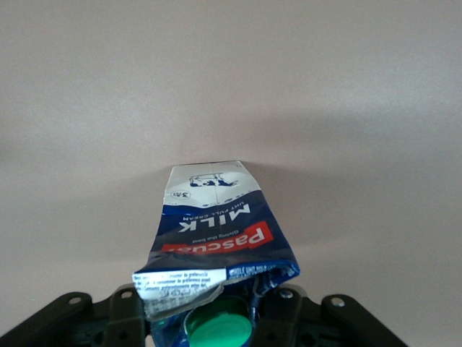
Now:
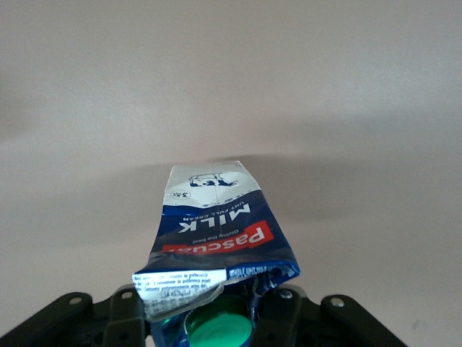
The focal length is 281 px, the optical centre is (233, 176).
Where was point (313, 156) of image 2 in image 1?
[371, 200]
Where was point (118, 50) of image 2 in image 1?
[125, 60]
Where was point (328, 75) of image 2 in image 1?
[397, 98]
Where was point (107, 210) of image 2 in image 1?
[105, 262]
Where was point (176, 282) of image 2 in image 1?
moved
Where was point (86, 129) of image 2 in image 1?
[81, 161]
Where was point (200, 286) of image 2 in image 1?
moved
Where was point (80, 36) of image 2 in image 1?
[76, 41]
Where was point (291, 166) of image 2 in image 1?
[343, 212]
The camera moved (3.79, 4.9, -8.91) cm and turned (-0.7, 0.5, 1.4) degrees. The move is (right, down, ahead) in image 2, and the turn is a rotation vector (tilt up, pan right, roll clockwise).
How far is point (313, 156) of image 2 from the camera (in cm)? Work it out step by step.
Match in image 1: (371, 200)
Lens distortion: small
With the camera's turn undone = (371, 200) rotated by (0.7, -0.5, -1.4) degrees = (368, 193)
Parallax in x = 368 - 313 = 55 px
Pixels from centre = 368 - 233 = 135 px
Depth = (focal length * move right - pixels from centre * move ahead) / parallax = (281 * 3.79 - 135 * (-8.91)) / 55 = (1064.99 - (-1202.85)) / 55 = 2267.84 / 55 = 41.2 cm
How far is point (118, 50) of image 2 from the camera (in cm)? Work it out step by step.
Match in image 1: (125, 60)
Lens distortion: small
With the camera's turn undone = (125, 60) rotated by (0.7, -0.5, -1.4) degrees = (119, 58)
Parallax in y = 58 - 50 = 8 px, too small to triangulate
Depth by eye ≈ 36.7 cm
